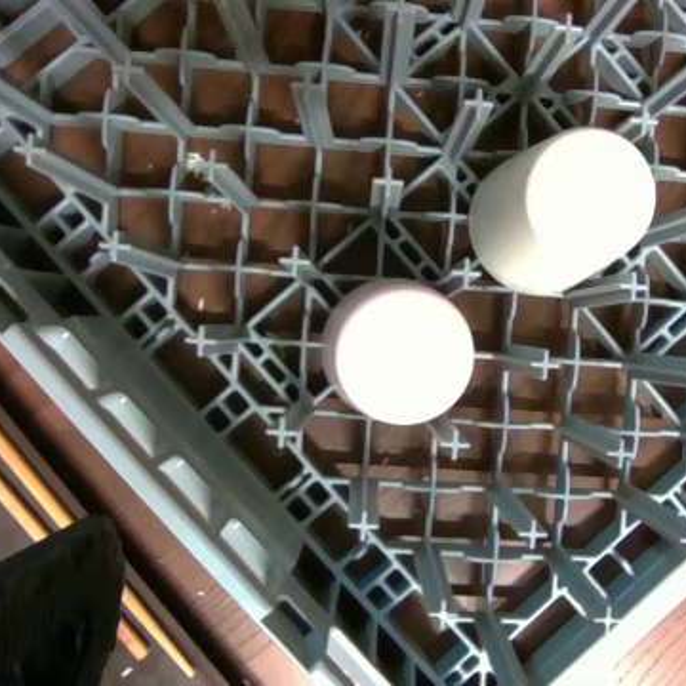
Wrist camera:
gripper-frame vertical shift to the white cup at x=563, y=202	up: 16 mm
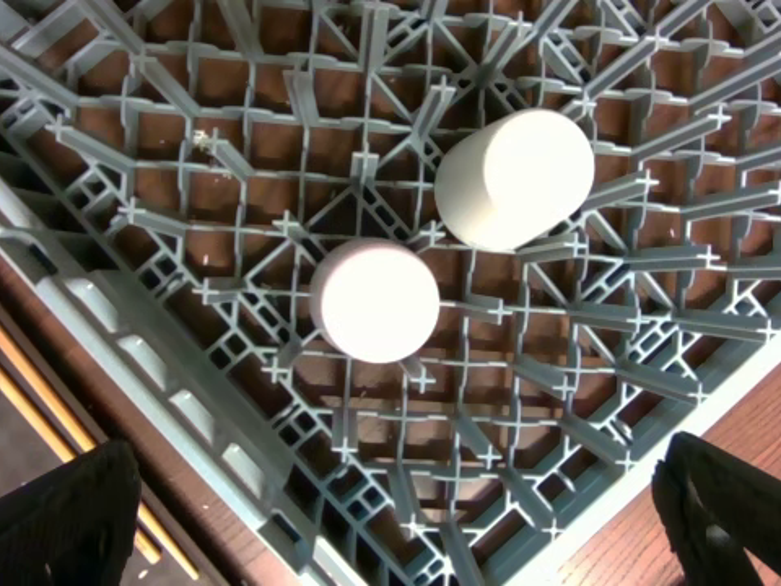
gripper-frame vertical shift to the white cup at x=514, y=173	up: 16 mm
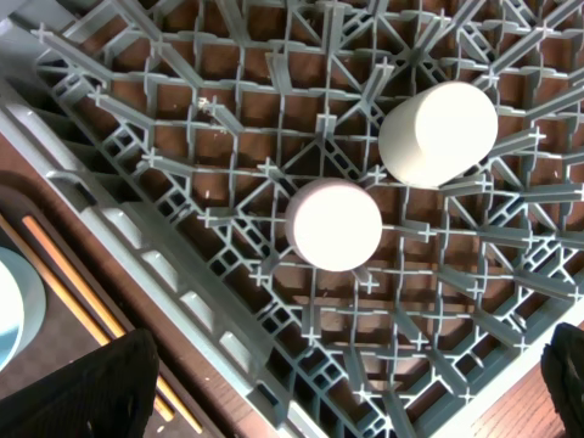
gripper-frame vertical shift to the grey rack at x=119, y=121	up: 8 mm
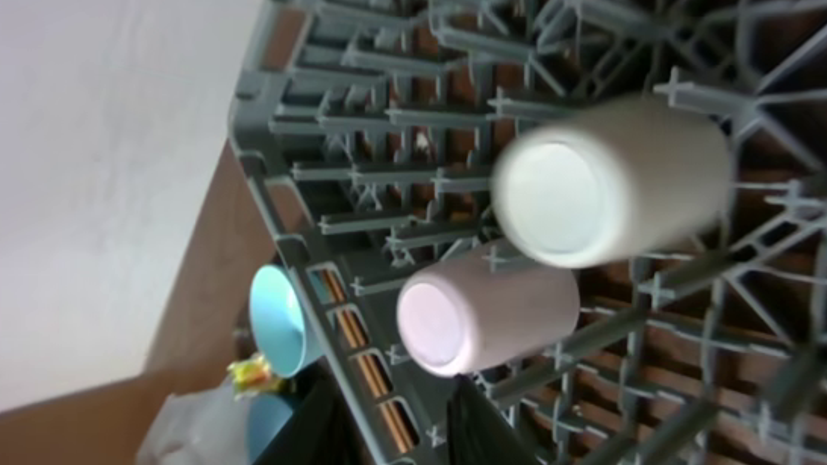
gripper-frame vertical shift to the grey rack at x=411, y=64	up: 41 mm
